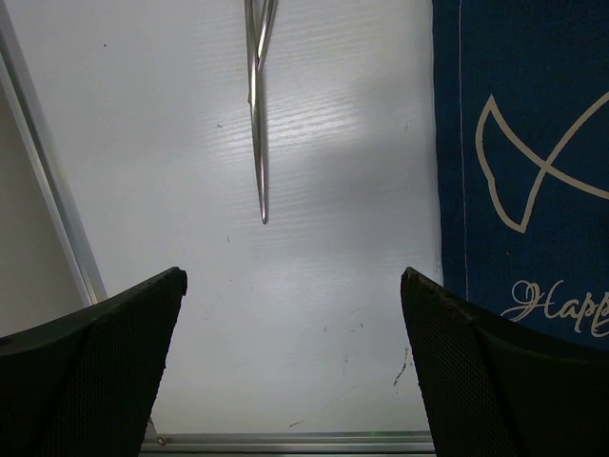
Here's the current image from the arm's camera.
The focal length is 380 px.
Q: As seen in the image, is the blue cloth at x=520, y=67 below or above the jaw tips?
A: above
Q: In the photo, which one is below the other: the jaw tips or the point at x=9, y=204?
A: the jaw tips
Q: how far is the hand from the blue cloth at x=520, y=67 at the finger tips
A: approx 0.211 m
